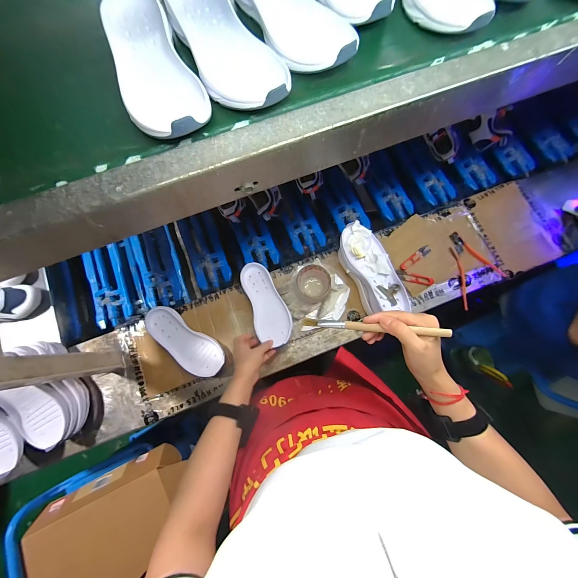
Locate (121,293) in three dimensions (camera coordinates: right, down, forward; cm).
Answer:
(-46.5, 1.2, 69.3)

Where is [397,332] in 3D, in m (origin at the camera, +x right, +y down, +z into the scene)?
(0.138, 0.055, 0.318)

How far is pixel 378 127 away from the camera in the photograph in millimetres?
330

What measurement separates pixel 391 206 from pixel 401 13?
43.0cm

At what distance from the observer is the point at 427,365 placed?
315mm

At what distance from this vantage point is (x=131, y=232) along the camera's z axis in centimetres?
33.7

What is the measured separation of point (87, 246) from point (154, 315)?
0.31m

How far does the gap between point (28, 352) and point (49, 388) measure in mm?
93

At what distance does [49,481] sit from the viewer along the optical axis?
1183 mm

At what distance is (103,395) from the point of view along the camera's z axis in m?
0.59

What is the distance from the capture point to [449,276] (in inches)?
25.85

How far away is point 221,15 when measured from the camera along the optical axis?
309 mm

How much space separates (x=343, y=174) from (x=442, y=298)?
0.44m

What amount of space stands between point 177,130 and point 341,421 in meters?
0.45

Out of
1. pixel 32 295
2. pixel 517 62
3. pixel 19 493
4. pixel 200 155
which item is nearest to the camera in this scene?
pixel 200 155

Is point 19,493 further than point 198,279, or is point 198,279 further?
point 19,493

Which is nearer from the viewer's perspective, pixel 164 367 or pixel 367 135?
pixel 367 135

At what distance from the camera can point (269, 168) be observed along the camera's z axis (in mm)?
325

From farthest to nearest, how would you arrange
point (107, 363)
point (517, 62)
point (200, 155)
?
point (107, 363) → point (517, 62) → point (200, 155)

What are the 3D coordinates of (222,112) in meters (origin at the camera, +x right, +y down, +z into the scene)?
(-0.080, -0.212, 0.300)

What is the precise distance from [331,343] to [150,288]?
19.90 inches

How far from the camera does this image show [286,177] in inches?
14.01

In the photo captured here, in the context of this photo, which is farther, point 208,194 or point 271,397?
point 271,397
